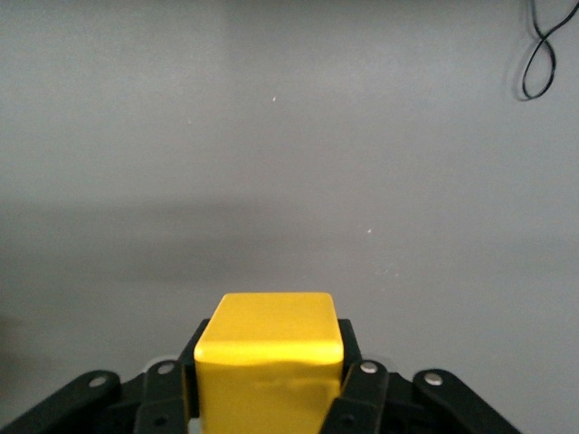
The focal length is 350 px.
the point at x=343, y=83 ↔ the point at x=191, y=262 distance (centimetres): 35
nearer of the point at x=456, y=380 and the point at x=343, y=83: point at x=456, y=380
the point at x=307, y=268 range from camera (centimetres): 55
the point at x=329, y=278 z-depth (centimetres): 55
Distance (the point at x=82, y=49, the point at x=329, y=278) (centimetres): 47
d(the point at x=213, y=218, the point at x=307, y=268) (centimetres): 16
